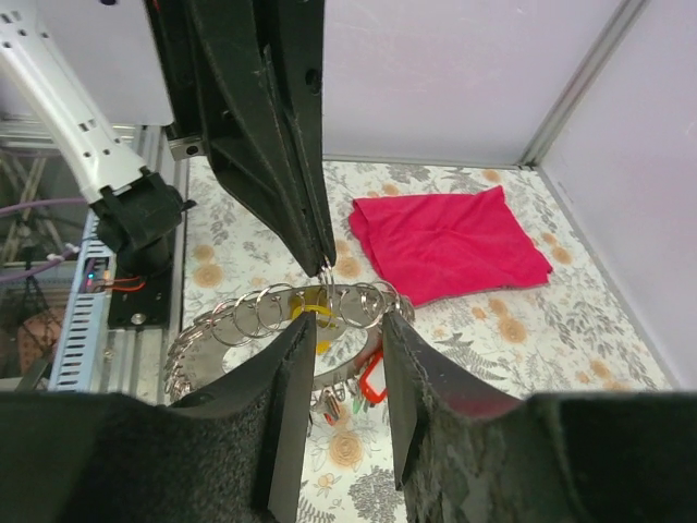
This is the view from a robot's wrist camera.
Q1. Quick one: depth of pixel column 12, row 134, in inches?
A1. about 26.2 in

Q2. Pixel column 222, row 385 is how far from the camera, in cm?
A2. about 8.5 cm

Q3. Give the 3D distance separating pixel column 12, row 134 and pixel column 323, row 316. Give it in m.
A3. about 0.735 m

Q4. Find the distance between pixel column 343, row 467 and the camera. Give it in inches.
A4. about 18.6 in

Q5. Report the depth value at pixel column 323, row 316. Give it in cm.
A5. about 20.5 cm

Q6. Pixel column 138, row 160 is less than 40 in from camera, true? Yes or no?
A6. yes

